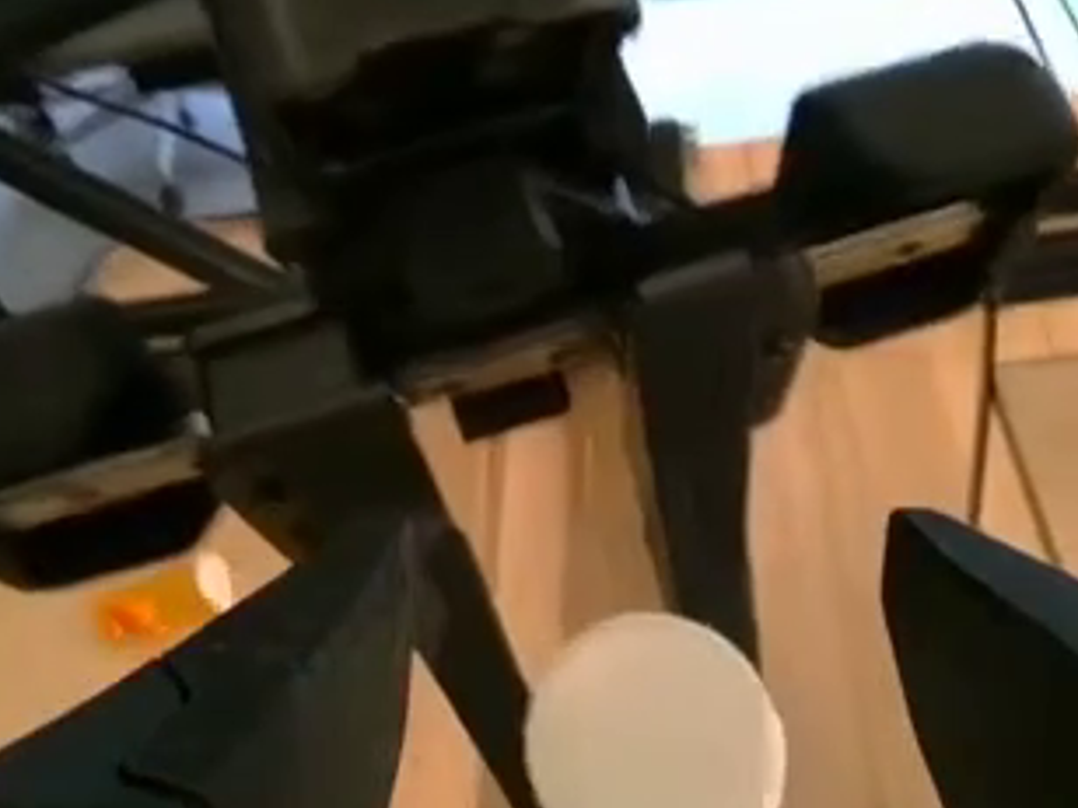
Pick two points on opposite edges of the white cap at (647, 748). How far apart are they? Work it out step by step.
Actual size ≈ 2.5 cm
Opposite edges: (540, 802), (765, 689)
Apparent size = √((765 − 540)² + (802 − 689)²) = 252 px
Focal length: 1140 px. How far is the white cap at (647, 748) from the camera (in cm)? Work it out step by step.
Distance from the camera = focal length × actual size / apparent size = 1140 × 2.5 / 252 = 11.3 cm
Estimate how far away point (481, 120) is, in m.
0.166
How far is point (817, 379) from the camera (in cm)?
58.6
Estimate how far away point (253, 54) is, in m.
0.138
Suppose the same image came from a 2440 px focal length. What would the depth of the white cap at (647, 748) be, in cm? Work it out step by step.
Distance from the camera = focal length × actual size / apparent size = 2440 × 2.5 / 252 = 24.2 cm
